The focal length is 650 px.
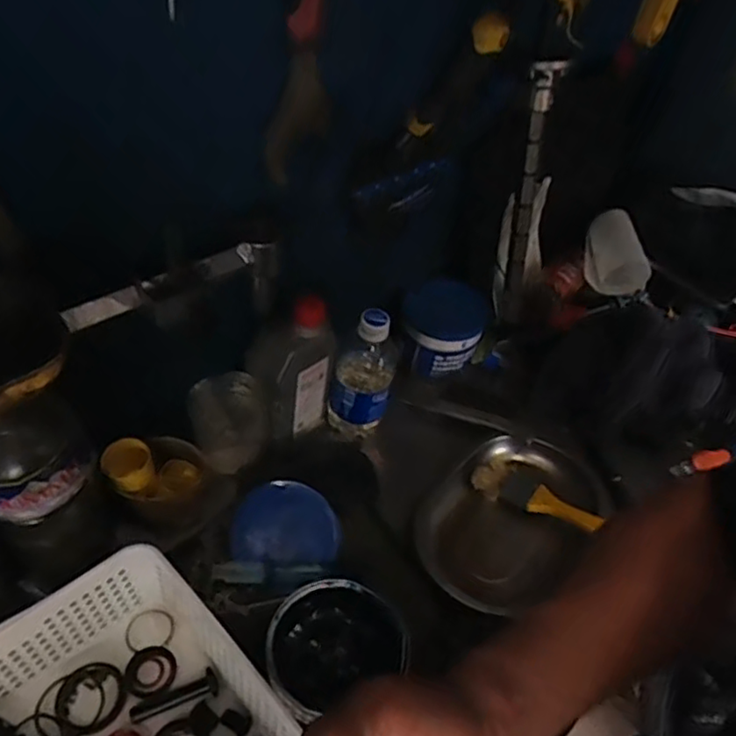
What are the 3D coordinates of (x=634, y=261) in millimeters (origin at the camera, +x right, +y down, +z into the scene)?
(324, -129, 795)

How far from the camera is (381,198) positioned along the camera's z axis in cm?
60.2

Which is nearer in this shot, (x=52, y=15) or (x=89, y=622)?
(x=52, y=15)

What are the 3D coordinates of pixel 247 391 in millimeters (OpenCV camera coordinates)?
(-120, 24, 652)

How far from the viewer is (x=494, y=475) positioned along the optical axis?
0.682m

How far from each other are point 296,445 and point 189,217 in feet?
0.922

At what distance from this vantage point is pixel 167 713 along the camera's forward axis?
0.491m

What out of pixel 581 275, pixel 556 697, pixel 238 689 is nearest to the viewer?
pixel 556 697

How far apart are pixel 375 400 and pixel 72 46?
41.7cm

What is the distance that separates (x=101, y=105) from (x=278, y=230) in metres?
0.176

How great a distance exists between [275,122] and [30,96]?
176 mm

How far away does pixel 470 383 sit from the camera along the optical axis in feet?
2.533

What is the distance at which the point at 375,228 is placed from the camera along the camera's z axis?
0.639 meters

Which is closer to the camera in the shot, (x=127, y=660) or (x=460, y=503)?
(x=127, y=660)

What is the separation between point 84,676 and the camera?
50.7cm

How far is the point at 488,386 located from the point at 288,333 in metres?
0.288

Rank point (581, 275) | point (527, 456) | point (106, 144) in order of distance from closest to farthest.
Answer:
point (106, 144) → point (527, 456) → point (581, 275)

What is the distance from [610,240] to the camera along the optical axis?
0.819 meters

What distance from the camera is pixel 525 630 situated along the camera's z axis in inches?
13.50

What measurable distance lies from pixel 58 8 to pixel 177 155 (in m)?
0.111

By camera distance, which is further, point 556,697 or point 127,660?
point 127,660

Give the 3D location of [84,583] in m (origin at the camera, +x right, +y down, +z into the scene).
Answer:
(-0.214, 0.163, 0.492)

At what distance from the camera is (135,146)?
43.6 centimetres
